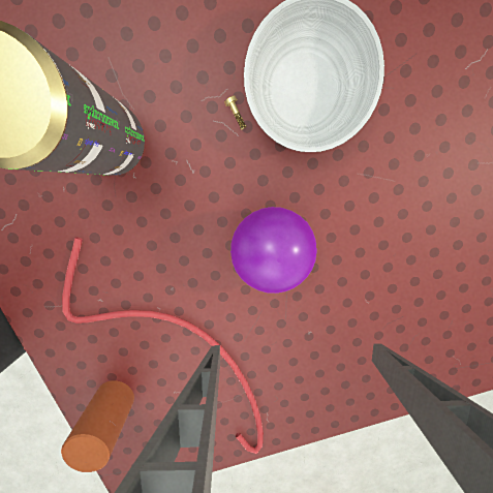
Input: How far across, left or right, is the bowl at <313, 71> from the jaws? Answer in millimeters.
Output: Compared with the fingertips, the bowl at <313, 71> sits off to the side by 34 millimeters to the right.
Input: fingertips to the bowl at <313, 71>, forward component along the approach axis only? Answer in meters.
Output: In the pointing direction, the distance still to close between the jaws and the bowl at <313, 71> is 0.156 meters.
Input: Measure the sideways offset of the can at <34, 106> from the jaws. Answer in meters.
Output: For the fingers to line up with the can at <34, 106>, the hand should shift 0.101 meters to the left.
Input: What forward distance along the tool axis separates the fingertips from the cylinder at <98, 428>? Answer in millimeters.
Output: The gripper's remaining advance to be level with the cylinder at <98, 428> is 99 millimeters.
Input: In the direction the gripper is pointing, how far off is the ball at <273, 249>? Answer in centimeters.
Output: The ball at <273, 249> lies ahead of the gripper tips, along the gripper axis, by 9.7 centimeters.
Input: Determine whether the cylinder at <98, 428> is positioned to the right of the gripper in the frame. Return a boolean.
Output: False
